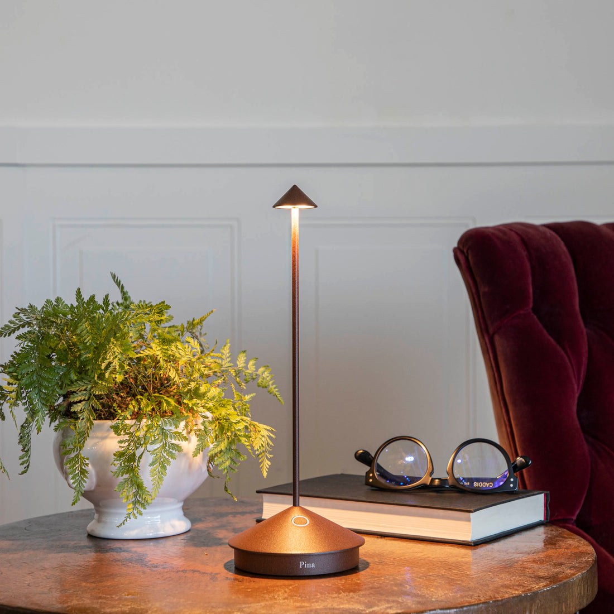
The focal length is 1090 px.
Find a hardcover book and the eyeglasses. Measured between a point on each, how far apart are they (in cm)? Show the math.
Hardcover book: pixel (413, 510), depth ≈ 85.8 cm
Eyeglasses: pixel (460, 466), depth ≈ 91.4 cm
Gap across the image ≈ 5.3 cm
Depth gap = 91.4 - 85.8 = 5.6 cm
Straight-line distance = √(gap across the image² + depth gap²) = √(5.3² + 5.6²) = 7.7 cm
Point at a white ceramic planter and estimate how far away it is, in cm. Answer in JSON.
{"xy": [112, 502], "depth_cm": 87.9}
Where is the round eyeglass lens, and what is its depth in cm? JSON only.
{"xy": [401, 463], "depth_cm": 93.0}
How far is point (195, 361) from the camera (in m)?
0.89
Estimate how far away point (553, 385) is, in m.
1.02
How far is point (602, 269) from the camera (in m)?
1.11
